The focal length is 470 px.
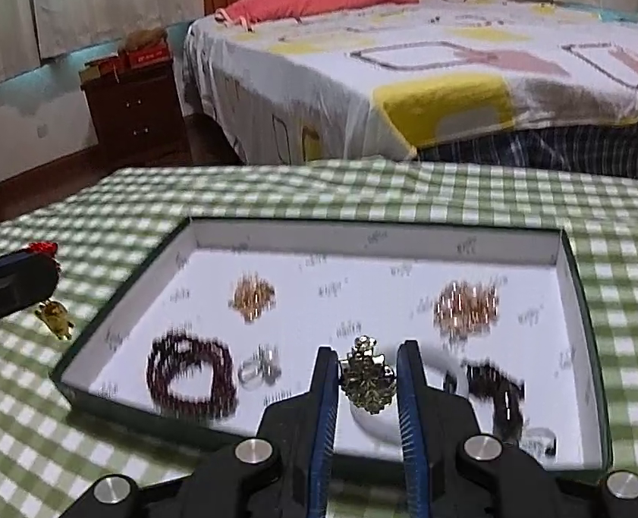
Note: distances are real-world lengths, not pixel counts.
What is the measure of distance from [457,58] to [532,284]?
0.553m

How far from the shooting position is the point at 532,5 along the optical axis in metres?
1.693

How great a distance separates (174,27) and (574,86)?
2126 millimetres

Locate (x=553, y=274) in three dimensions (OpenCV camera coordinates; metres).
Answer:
(0.182, 0.013, 0.329)

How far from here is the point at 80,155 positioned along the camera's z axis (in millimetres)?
2335

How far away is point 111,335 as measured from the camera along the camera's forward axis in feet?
1.066

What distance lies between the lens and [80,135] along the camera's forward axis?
229.5 centimetres

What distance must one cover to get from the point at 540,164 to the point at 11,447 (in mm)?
753

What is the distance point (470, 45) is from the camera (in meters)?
0.834

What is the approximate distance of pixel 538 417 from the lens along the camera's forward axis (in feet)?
0.758

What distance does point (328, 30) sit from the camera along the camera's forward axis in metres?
1.264

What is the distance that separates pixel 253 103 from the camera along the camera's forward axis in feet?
3.648

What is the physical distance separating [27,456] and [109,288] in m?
0.187

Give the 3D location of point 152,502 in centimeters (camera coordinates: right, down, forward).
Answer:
(-3.0, 4.2, 6.9)

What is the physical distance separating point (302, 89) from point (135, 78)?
1550 millimetres

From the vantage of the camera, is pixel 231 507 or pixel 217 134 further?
pixel 217 134

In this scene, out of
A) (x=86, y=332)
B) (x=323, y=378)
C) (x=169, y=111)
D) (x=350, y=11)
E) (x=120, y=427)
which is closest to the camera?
(x=323, y=378)

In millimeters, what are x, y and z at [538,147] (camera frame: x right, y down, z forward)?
(339, -174, 652)

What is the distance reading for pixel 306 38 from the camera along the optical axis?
115.6cm

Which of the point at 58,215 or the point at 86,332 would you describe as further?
the point at 58,215

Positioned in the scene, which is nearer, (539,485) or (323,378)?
(539,485)

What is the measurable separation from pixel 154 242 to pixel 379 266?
0.241m

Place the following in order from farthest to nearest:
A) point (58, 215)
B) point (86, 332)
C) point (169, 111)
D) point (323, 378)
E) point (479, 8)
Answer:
point (169, 111) → point (479, 8) → point (58, 215) → point (86, 332) → point (323, 378)
